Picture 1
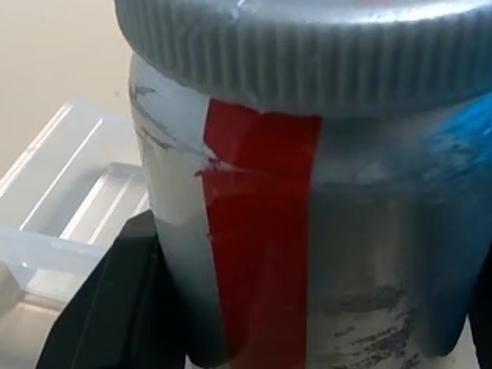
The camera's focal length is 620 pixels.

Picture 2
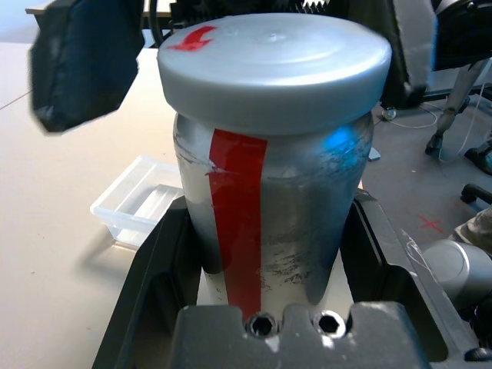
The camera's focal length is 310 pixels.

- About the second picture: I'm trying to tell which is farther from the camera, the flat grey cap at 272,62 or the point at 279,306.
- The point at 279,306
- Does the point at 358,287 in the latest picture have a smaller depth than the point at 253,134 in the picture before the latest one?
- Nope
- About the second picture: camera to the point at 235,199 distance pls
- 3.2 in
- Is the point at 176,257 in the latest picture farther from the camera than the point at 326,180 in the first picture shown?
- Yep
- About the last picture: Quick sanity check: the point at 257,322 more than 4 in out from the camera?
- Nope
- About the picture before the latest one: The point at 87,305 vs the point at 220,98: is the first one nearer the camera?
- Nope
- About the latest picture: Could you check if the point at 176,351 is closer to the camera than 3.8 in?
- Yep
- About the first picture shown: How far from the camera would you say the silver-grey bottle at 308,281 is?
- 3.3 in
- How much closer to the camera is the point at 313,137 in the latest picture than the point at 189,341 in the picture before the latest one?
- 1.6 in
